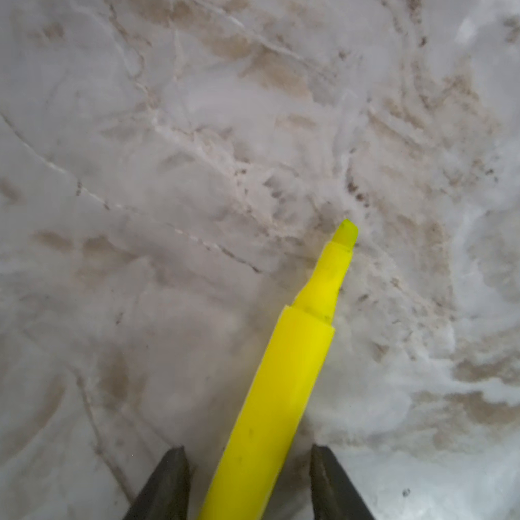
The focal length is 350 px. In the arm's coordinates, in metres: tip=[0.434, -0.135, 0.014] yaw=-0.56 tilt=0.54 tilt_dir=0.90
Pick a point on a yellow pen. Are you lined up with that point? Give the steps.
Yellow pen: pixel (275, 402)
Going straight down, the gripper lands at: (248, 474)
Gap right in the picture ≈ 0.006 m
Gap up in the picture ≈ 0.020 m
Picture right, in the arm's axes = (cos(yaw), sin(yaw)) = (cos(-0.56), sin(-0.56)) = (0.847, -0.531)
Picture up, in the arm's axes = (-sin(yaw), cos(yaw)) = (0.531, 0.847)
Move = gap right · picture right + gap up · picture up = 0.006 · (0.847, -0.531) + 0.020 · (0.531, 0.847) = (0.016, 0.014) m
Target = tip + move = (0.434, -0.135) + (0.016, 0.014) = (0.450, -0.121) m
Distance to move = √(0.016² + 0.014²) = 0.021 m
Lined up (within 0.02 m)? 0.021 ≥ 0.02, so no
